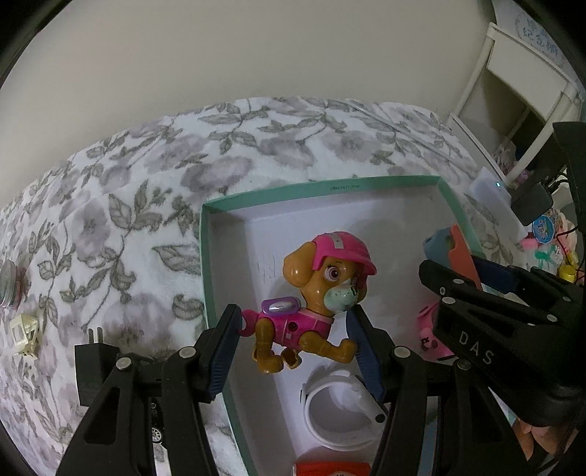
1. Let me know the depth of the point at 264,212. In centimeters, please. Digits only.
17.6
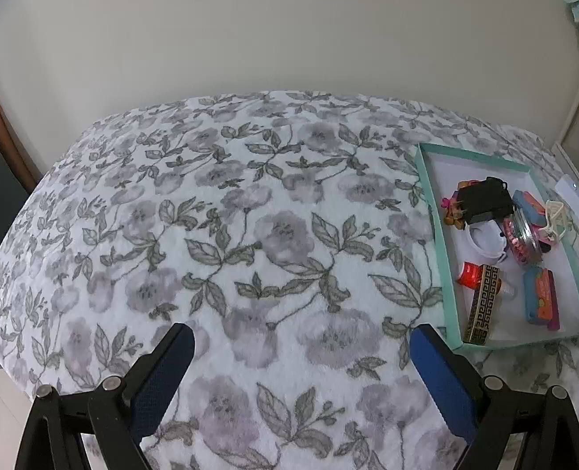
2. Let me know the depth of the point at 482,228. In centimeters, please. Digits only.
26.8
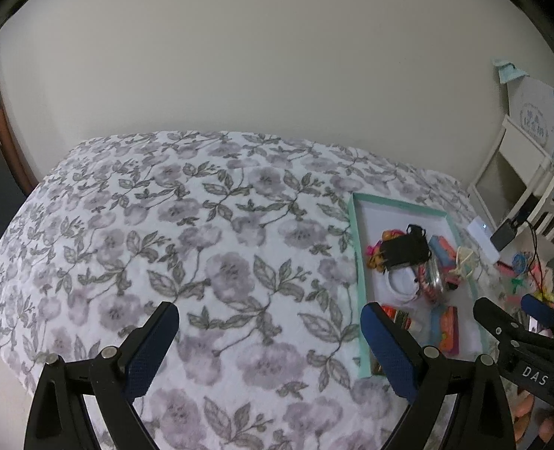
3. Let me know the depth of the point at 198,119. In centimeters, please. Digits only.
53.7
